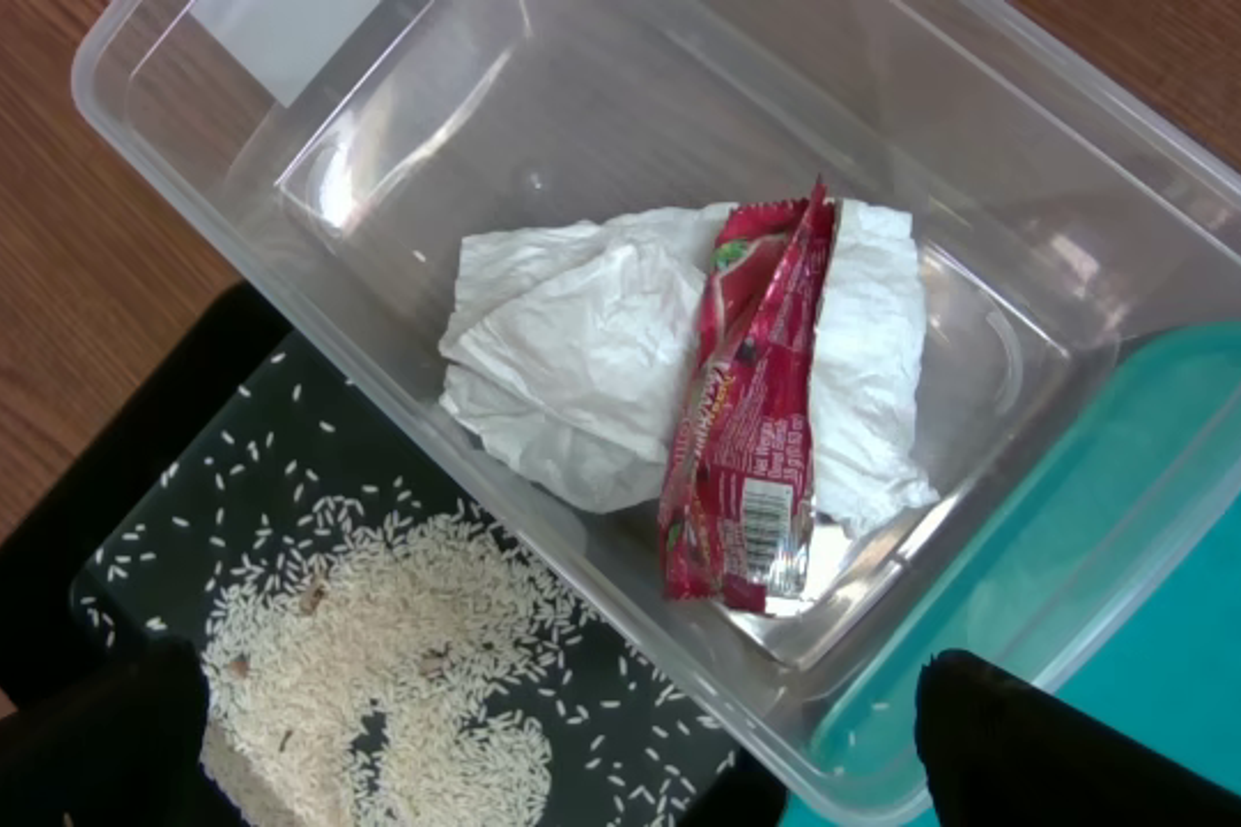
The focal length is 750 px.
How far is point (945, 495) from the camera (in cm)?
27.6
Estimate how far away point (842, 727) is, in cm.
27.1
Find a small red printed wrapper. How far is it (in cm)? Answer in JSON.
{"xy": [738, 474], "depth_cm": 24.0}
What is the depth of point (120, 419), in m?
0.279
